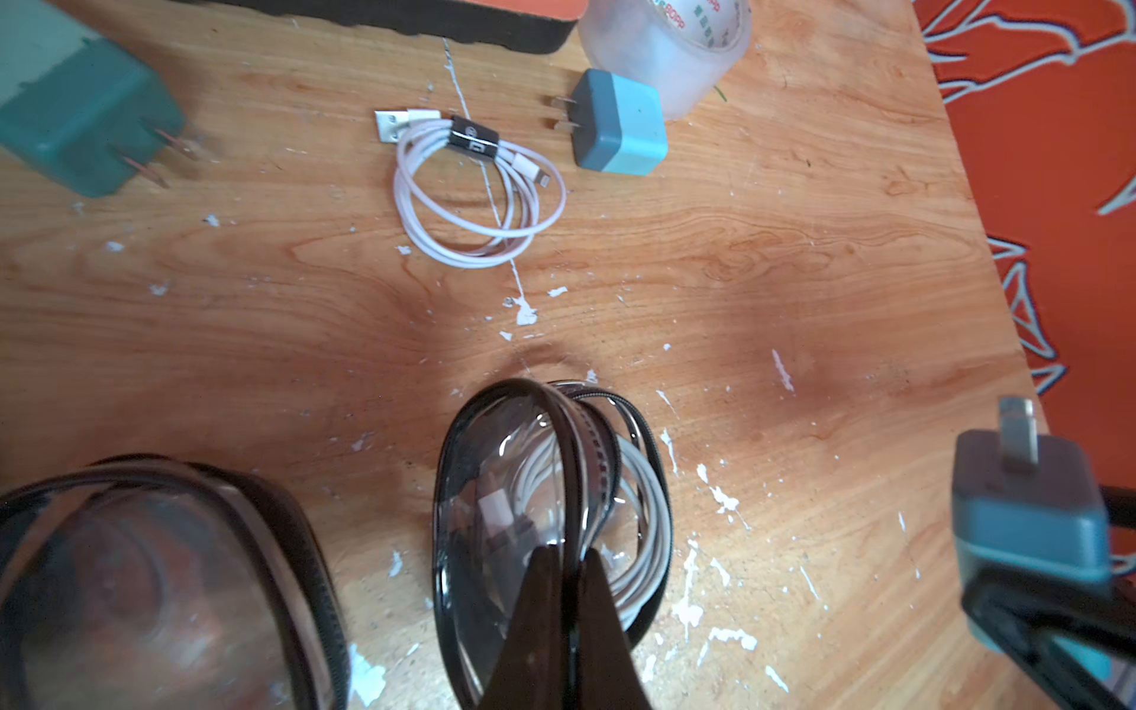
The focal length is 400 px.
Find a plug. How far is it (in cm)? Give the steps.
Pixel: (617, 126)
Edges: (567, 116), (665, 128)
Apparent span = sqrt((665 - 567)^2 + (128 - 116)^2) = 99 px
Real span: about 5.2 cm
Depth = focal length * real span / apparent span = 400 * 5.2 / 99 = 21.0 cm
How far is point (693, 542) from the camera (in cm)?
20.0
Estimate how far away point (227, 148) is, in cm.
14.8
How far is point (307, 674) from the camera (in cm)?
10.4
